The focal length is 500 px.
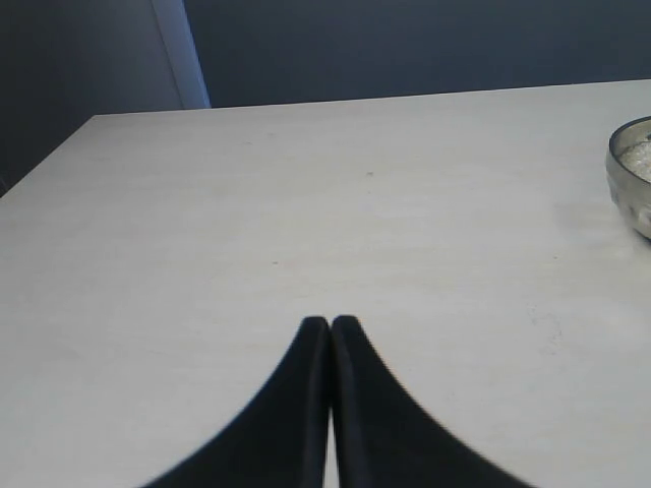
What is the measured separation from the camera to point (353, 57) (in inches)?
34.85

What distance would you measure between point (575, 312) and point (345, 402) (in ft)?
1.001

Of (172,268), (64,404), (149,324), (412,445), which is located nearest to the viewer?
(412,445)

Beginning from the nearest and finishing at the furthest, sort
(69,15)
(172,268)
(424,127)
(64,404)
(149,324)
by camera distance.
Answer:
(64,404) < (149,324) < (172,268) < (424,127) < (69,15)

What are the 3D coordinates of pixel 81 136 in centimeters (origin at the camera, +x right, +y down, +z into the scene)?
(-31.1, -10.9, 65.0)

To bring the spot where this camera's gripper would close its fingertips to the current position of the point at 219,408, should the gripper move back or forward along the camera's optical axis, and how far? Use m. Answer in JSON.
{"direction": "forward", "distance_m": 0.189}

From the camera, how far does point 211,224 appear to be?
18.28 inches

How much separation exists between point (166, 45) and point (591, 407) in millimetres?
843

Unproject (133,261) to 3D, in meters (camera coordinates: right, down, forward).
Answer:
(-0.162, 0.035, 0.430)

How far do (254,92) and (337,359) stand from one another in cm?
89.7

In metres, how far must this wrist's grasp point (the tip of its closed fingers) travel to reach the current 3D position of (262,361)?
0.227

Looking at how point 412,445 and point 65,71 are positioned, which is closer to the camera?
point 412,445

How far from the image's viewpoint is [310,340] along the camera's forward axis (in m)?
0.102

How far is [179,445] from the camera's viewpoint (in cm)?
29.2

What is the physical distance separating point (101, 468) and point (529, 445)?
9.31 inches

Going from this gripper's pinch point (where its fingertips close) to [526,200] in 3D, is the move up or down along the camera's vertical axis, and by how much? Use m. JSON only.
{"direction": "up", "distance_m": 0.050}

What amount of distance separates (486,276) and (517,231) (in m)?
0.061

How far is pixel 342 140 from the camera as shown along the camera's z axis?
56.9 centimetres

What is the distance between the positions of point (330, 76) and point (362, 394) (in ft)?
2.886

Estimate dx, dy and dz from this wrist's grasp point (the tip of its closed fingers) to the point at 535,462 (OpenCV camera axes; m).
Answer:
(0.108, 0.093, 0.143)

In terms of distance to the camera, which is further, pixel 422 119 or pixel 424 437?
pixel 422 119

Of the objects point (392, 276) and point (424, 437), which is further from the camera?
point (392, 276)

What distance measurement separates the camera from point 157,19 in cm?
85.5

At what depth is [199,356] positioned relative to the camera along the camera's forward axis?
34.2 centimetres

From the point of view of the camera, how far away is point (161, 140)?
619mm

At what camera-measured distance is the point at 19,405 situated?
0.326 meters

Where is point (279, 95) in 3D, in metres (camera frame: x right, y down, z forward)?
(-0.084, -0.238, 0.944)
